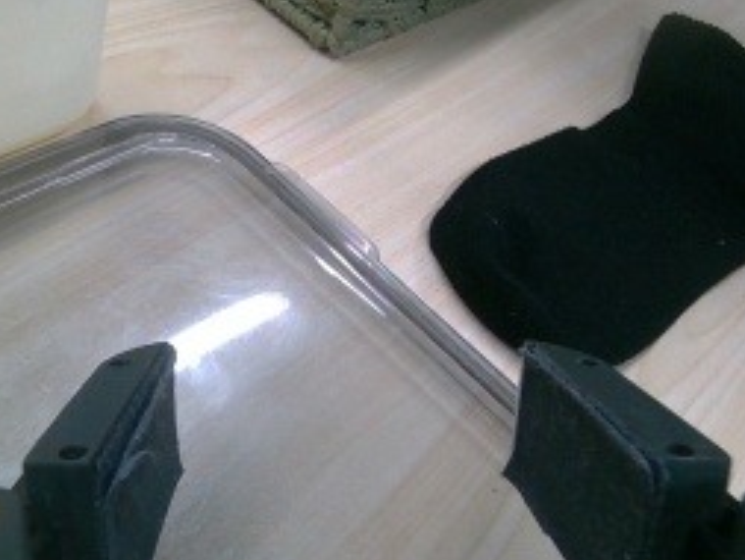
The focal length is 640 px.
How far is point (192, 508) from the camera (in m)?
0.136
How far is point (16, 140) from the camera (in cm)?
16.7
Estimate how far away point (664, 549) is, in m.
0.070
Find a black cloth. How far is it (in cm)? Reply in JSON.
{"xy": [590, 231], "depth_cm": 21.8}
